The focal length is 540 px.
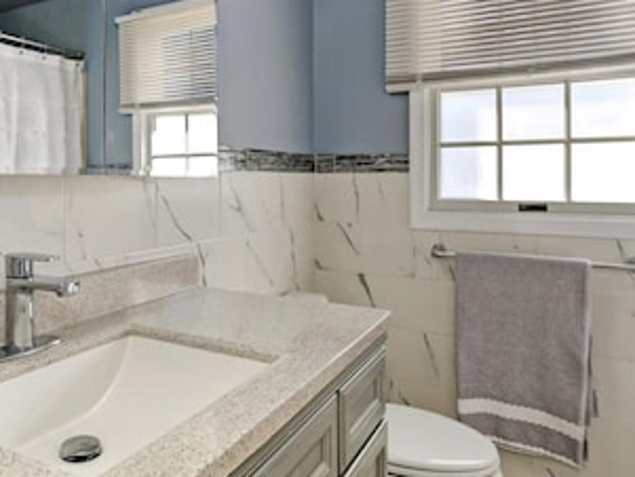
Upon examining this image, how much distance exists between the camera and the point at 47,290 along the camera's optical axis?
922mm

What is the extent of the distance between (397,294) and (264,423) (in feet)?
4.92

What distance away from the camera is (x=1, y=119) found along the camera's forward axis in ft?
3.08

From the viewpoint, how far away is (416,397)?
222cm

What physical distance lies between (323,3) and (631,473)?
1992 millimetres

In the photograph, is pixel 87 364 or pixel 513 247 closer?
pixel 87 364

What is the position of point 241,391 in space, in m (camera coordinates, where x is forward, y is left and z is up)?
(0.84, 0.12, -0.23)

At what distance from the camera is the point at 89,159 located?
1148mm

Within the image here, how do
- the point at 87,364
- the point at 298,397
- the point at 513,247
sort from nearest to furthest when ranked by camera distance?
the point at 298,397, the point at 87,364, the point at 513,247

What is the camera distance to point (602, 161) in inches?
78.8

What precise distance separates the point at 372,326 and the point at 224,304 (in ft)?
1.26

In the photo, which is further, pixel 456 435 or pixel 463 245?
pixel 463 245

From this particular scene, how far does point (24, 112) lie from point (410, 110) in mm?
1486

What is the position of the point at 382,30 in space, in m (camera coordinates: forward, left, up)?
(2.15, -0.24, 0.83)

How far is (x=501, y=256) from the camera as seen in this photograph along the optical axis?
2029 mm

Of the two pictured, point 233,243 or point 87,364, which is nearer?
point 87,364

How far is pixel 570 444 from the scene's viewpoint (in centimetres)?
200

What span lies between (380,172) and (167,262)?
3.47 feet

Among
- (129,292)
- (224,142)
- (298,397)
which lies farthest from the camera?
(224,142)

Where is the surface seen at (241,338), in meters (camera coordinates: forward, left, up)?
(1.09, 0.16, -0.20)

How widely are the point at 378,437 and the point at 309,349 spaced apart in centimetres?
40

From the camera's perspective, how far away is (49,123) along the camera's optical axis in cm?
105

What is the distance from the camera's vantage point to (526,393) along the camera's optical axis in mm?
2036
